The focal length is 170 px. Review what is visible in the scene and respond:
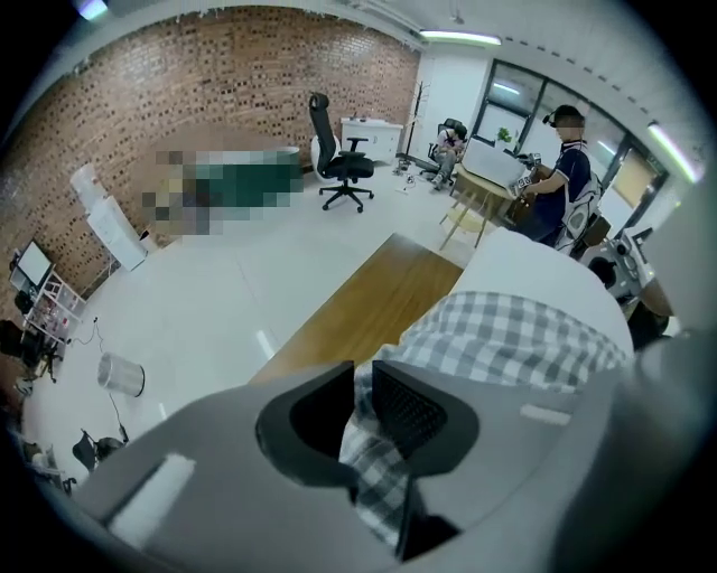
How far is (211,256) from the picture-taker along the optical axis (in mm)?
1255

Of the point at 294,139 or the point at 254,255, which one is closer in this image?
the point at 254,255

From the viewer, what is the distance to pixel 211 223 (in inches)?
59.90

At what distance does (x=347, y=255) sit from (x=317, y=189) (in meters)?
1.29

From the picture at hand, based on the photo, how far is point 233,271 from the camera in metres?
1.20

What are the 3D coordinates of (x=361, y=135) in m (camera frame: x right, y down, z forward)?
(-0.014, -2.377, 2.310)

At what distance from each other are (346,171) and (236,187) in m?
1.19

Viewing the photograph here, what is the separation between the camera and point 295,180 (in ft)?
6.27

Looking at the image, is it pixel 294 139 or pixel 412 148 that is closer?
pixel 294 139

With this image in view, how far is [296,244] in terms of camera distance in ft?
4.71

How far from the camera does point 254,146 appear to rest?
1655 millimetres

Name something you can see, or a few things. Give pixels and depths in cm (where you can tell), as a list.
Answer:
- standing person (566, 168)
- office chair (342, 162): 150.7 cm
- checked pillowcase (504, 337)

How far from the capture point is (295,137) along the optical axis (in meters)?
1.92

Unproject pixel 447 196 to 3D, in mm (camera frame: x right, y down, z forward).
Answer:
(1409, -1381, 2476)

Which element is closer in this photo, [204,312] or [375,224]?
[204,312]

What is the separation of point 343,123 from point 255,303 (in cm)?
299.8

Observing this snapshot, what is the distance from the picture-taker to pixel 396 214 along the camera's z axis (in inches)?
74.49

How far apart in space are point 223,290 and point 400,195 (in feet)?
7.68
